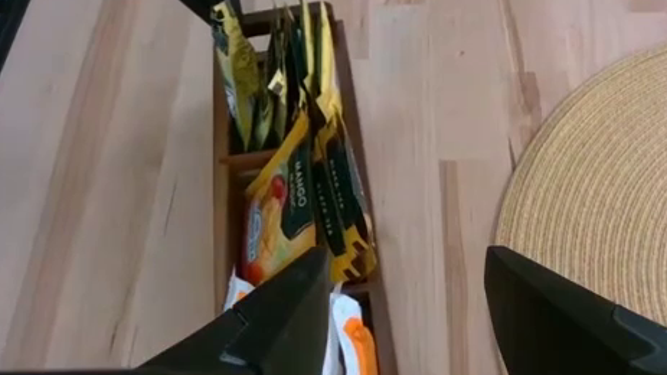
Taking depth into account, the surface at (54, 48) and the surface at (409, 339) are 33.5 centimeters apart.
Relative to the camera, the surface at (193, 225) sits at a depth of 29.1 centimeters.
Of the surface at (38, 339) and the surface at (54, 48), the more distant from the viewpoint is the surface at (54, 48).
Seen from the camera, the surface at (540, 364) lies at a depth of 7.7 centimeters.
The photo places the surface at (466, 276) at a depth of 25.3 centimeters.
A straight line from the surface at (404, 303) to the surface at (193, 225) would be 13.4 centimeters long.
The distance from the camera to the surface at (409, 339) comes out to 24.4 centimeters.
